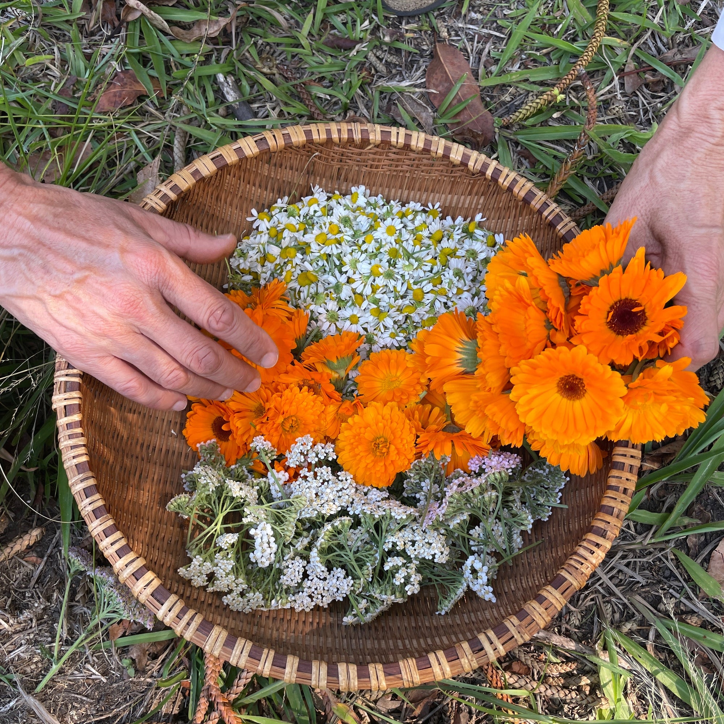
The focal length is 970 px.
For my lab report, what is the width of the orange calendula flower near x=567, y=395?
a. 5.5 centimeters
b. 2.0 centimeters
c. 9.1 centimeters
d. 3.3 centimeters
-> a. 5.5 centimeters
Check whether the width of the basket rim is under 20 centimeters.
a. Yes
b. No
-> b. No
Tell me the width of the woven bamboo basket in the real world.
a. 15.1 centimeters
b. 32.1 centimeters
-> b. 32.1 centimeters
